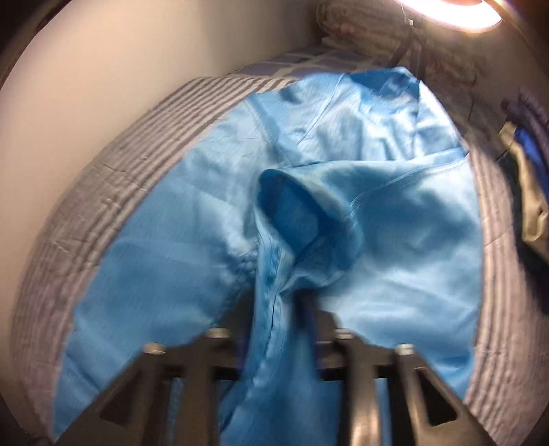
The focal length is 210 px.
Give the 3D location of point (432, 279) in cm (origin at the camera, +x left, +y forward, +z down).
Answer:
(-9.9, 10.4, 2.7)

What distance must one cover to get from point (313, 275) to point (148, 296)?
120mm

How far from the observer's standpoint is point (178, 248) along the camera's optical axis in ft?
0.49

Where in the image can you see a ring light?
(452, 13)

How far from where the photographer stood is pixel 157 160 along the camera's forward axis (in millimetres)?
212

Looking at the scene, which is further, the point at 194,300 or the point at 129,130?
the point at 129,130

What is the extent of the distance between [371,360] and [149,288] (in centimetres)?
14.9

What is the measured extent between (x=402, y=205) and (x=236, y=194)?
125 millimetres

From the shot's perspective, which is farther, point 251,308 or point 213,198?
point 213,198

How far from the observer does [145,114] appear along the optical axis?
0.28m

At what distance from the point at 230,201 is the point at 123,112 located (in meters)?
0.29

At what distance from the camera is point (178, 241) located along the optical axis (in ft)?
0.50

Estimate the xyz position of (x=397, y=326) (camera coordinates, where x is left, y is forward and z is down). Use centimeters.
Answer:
(-6.7, 9.4, 5.0)

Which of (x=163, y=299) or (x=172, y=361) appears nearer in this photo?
(x=172, y=361)

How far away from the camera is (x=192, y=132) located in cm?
23.2

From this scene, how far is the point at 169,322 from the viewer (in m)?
0.12

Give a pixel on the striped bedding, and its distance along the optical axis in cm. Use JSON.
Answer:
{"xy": [103, 191], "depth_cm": 19.9}

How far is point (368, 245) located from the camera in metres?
0.12

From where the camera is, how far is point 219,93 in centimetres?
28.6
